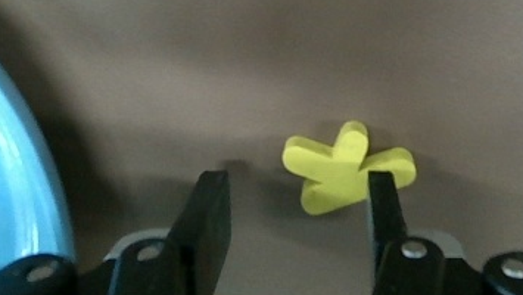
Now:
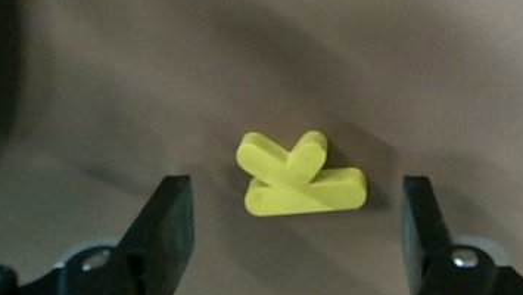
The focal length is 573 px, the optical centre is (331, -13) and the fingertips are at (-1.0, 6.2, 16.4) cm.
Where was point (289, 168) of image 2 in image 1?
[335, 161]
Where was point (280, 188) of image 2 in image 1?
[330, 182]
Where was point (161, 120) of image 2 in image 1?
[217, 140]
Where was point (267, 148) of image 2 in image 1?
[310, 147]
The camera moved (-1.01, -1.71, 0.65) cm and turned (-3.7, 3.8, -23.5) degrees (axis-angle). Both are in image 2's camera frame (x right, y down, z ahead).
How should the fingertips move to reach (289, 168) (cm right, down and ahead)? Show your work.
Match in image 1: (335, 161)
Lens distortion: small
Without the rotation = (335, 161) rotated by (3.7, -3.8, 23.5) degrees = (237, 103)
Parallax in y = 103 - 168 = -65 px
Pixels from centre = 103 - (-13) = 116 px
Depth = (focal length * move down - pixels from centre * move ahead) / parallax = (573 * (-1.71) - 116 * 0.65) / (-65) = (-979.83 - 75.4) / (-65) = -1055.23 / (-65) = 16.2 cm
Right of the camera = (x - centre x) * depth / focal length = (289 - 331) * 16.2 / 573 = -1.2 cm
Down from the camera = (y - centre y) * depth / focal length = (168 - (-13)) * 16.2 / 573 = 5.1 cm
Offset = (right, down, depth) - fingertips = (-1.2, 5.1, 16.2) - (-1.0, 6.2, 16.4) = (-0.2, -1.1, -0.2) cm
Between the fingers? maybe
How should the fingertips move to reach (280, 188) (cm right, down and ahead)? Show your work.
Match in image 1: (330, 182)
Lens distortion: small
Without the rotation = (330, 182) rotated by (3.7, -3.8, 23.5) degrees = (224, 120)
Parallax in y = 120 - 188 = -68 px
Pixels from centre = 120 - (-13) = 133 px
Depth = (focal length * move down - pixels from centre * move ahead) / parallax = (573 * (-1.71) - 133 * 0.65) / (-68) = (-979.83 - 86.45) / (-68) = -1066.28 / (-68) = 15.7 cm
Right of the camera = (x - centre x) * depth / focal length = (280 - 331) * 15.7 / 573 = -1.4 cm
Down from the camera = (y - centre y) * depth / focal length = (188 - (-13)) * 15.7 / 573 = 5.5 cm
Offset = (right, down, depth) - fingertips = (-1.4, 5.5, 15.7) - (-1.0, 6.2, 16.4) = (-0.4, -0.7, -0.7) cm
Between the fingers? yes
